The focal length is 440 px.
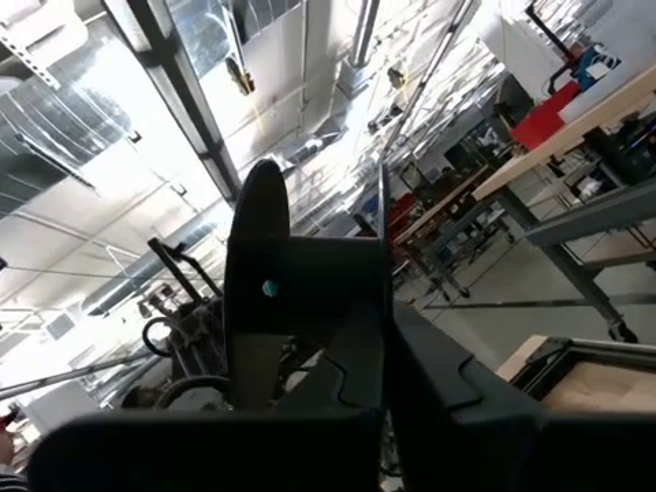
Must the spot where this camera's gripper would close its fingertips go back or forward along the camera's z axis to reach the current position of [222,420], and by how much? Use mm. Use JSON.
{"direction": "back", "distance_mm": 75}

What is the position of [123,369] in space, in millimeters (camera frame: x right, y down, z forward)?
(-2178, 1320, 4779)

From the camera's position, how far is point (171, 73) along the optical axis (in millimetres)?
2559

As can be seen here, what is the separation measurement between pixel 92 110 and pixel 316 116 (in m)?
3.190

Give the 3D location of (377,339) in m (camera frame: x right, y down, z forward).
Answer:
(0.009, 0.017, 0.080)

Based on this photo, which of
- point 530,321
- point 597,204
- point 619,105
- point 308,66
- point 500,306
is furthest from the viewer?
point 308,66

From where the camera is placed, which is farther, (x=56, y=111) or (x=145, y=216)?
(x=145, y=216)

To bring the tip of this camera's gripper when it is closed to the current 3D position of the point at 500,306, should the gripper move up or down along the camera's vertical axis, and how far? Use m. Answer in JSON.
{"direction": "down", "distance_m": 0.500}

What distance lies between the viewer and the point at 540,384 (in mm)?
642

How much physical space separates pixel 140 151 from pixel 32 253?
1.279 m

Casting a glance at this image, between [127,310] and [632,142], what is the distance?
4.851 m

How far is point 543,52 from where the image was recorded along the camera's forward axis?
369.5 cm

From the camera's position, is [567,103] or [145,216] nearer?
[567,103]

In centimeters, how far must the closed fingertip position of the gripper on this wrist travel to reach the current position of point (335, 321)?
1.3

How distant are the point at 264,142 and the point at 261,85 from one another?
0.983 m

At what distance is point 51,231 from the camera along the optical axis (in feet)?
12.319

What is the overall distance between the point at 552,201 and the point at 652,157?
1.160 metres

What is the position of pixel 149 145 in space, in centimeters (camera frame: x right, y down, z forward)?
(-146.5, -82.8, 366.5)

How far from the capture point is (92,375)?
4.668 meters

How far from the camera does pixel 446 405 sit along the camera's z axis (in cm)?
6.0

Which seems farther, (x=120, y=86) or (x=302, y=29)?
(x=302, y=29)

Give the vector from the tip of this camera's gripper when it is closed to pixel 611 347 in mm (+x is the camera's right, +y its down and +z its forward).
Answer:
(372, 121, 476)

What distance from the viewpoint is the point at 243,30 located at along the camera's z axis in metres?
3.037

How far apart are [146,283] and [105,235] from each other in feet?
2.612

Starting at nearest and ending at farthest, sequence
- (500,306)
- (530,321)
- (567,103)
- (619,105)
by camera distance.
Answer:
(619,105), (567,103), (530,321), (500,306)

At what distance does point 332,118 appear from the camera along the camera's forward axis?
5473 millimetres

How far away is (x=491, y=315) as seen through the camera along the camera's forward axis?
3.708m
